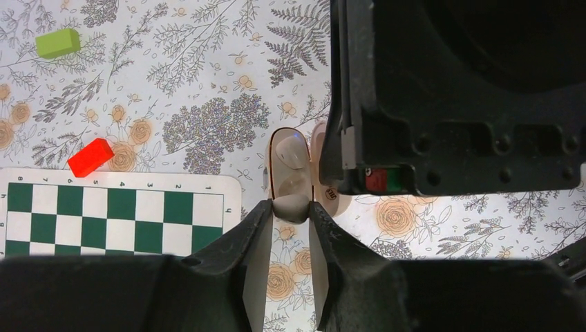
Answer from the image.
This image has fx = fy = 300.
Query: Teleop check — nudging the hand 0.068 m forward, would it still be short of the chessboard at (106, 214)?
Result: Yes.
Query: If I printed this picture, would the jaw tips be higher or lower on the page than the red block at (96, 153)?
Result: Lower.
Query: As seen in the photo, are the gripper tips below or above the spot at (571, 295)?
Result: Above.
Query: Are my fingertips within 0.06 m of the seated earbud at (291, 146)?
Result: Yes.
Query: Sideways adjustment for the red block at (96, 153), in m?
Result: Left: 0.235 m.
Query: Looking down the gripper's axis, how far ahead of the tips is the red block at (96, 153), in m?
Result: About 0.159 m.
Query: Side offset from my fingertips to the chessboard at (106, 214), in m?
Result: Left: 0.227 m.
